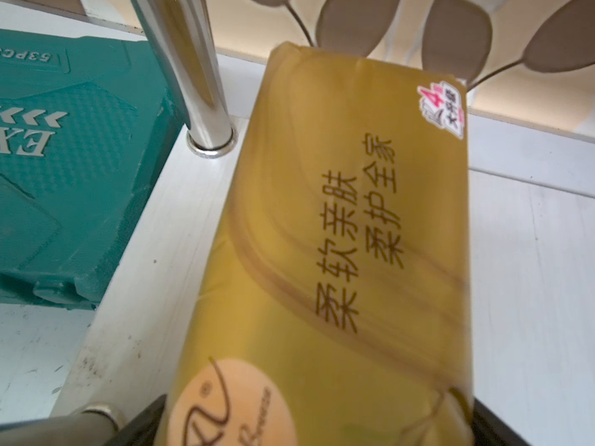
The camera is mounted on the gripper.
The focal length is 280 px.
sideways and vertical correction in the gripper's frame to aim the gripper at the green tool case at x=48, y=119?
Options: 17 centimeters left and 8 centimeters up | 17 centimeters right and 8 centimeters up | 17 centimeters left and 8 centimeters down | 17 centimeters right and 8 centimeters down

17 centimeters left and 8 centimeters up

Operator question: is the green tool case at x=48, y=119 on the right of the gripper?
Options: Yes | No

No

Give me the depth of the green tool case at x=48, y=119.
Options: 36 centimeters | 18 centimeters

18 centimeters

